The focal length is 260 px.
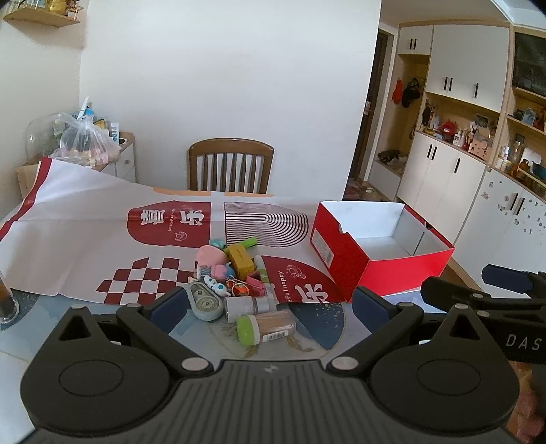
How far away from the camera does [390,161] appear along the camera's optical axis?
2924mm

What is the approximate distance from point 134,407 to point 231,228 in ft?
1.915

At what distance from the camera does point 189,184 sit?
131.8cm

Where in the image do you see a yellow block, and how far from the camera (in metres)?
[241, 261], 0.480 metres

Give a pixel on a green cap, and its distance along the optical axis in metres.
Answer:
(245,331), 0.342 metres

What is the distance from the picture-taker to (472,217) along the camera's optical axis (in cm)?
166.5

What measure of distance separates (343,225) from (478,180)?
188.6 cm

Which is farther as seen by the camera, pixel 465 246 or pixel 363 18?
pixel 465 246

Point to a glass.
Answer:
[5, 301]

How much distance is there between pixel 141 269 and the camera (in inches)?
17.82

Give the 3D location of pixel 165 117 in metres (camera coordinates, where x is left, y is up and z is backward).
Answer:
(0.553, 0.584, -1.185)

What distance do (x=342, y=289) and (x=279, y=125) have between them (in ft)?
3.594

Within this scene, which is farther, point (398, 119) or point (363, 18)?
point (398, 119)

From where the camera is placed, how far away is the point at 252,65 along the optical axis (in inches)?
44.49

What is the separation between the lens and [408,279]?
475mm

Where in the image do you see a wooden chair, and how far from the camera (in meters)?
(231, 166), 1.393 meters

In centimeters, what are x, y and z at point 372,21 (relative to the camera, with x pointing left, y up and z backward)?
(-60.7, 121.9, -104.7)

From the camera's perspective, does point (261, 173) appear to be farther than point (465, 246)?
No

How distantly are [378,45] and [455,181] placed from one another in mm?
1984

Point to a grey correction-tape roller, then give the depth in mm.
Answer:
[204,302], 401 mm

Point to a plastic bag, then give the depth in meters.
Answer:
(87, 143), 0.765 meters

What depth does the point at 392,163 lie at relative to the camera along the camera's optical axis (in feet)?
9.392

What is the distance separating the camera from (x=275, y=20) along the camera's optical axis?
1.010 metres
